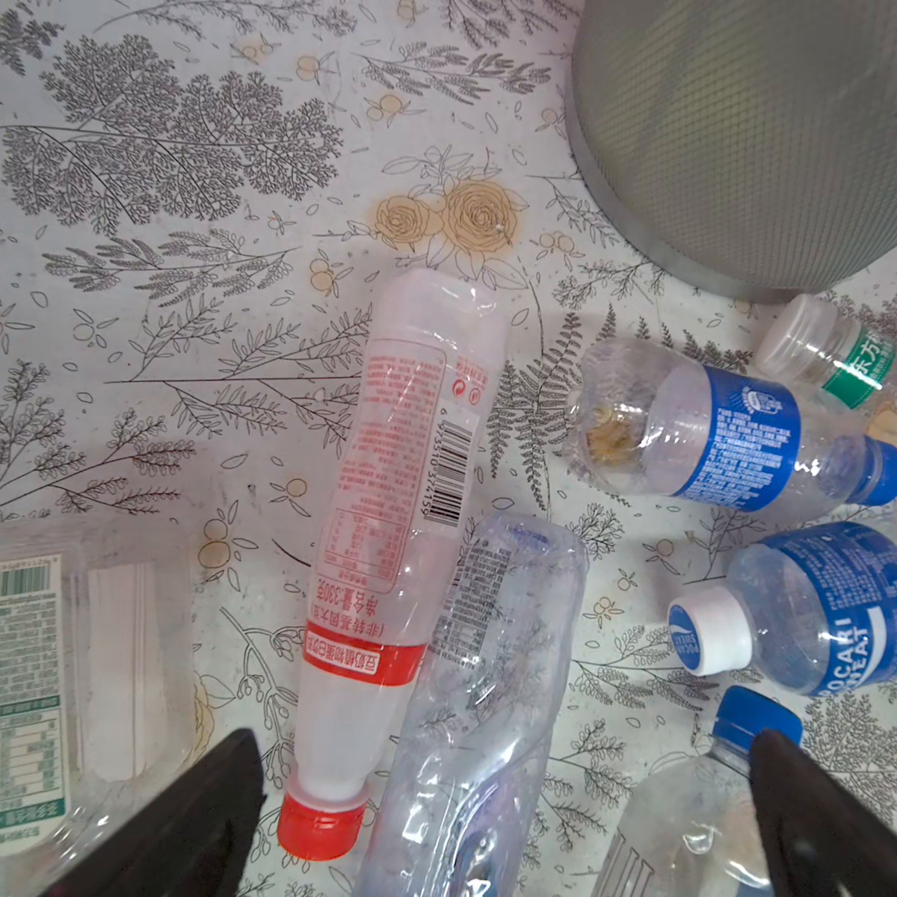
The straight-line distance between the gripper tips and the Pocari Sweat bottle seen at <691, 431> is 14.2 cm.
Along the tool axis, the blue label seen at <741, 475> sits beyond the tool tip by 12.2 cm.
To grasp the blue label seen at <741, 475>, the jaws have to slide right.
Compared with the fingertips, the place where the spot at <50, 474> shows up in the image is higher.
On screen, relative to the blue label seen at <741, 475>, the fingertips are lower.
